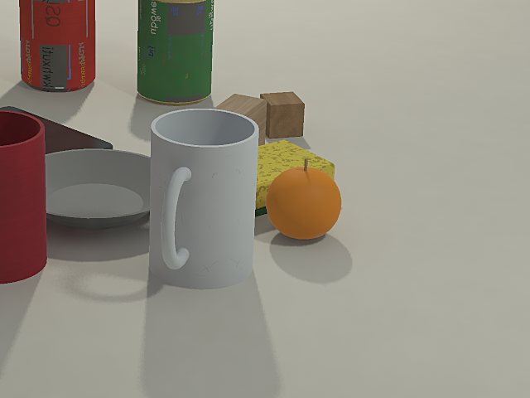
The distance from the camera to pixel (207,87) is 1.42 metres.
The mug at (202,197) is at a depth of 1.03 metres.
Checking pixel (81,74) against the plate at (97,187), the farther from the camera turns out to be pixel (81,74).
